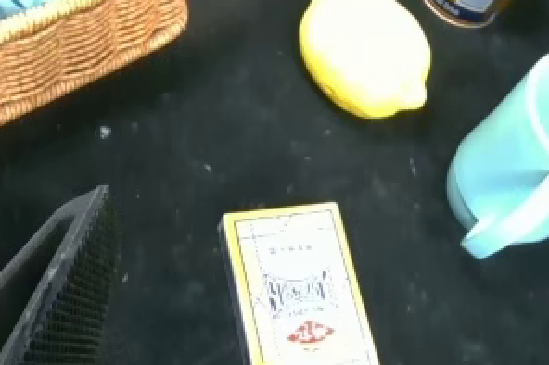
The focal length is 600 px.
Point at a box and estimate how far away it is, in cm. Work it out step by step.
Location: (303, 304)
Edge pixels: (238, 314), (360, 294)
Size in the image = sqrt((360 - 238)**2 + (314 - 294)**2) = 124 px
True size ~ 6.3 cm
Distance from the camera = focal length * true size / size in the image = 600 * 6.3 / 124 = 30.5 cm
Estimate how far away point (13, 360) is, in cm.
7.8
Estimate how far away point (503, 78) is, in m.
0.41
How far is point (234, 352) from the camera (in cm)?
29.0
